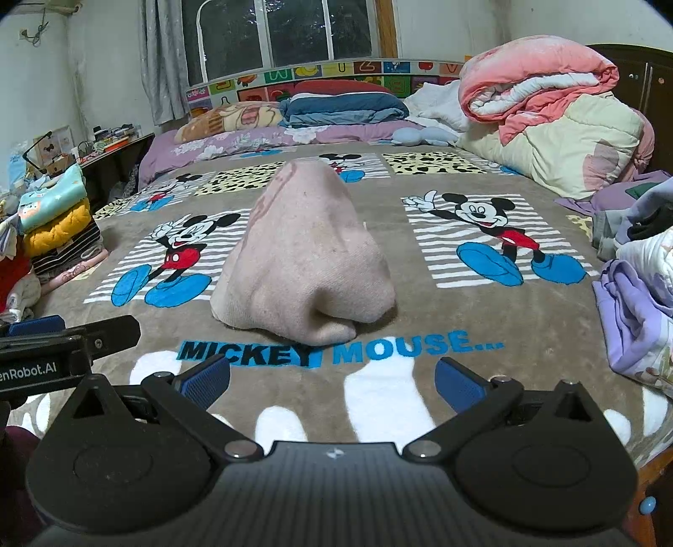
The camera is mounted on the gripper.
**Question:** Which of the two, the surface at 361,137 or the surface at 173,246, is further from the camera?
**Answer:** The surface at 361,137.

**Question:** Can you tell how far the cluttered desk at 105,143 is from the camera? Give it in meters. Roughly is fine.
**Answer:** 1.4 metres.

**Question:** Estimate depth: the surface at 104,312. Give it in meters. Roughly is fine.
**Answer:** 0.4 metres.

**Question:** Compute the norm of the vector from the cluttered desk at 105,143 to the surface at 337,343. Give it in meters. Roughly is fine.
**Answer:** 2.0 metres.

**Question:** If I drew a straight line from the surface at 292,145 to the surface at 104,312, how long would it be? Give it in meters. Roughly is fine.
**Answer:** 1.1 metres.

**Question:** The surface at 133,115 and the surface at 337,343: which is further from the camera?
**Answer:** The surface at 133,115.

**Question:** how far is it the surface at 133,115 to the surface at 359,94
Give it in meters. Roughly is fine.
**Answer:** 1.5 metres.

**Question:** Could you estimate how far the surface at 359,94 is from the camera? Give it in meters. Roughly is fine.
**Answer:** 1.3 metres.

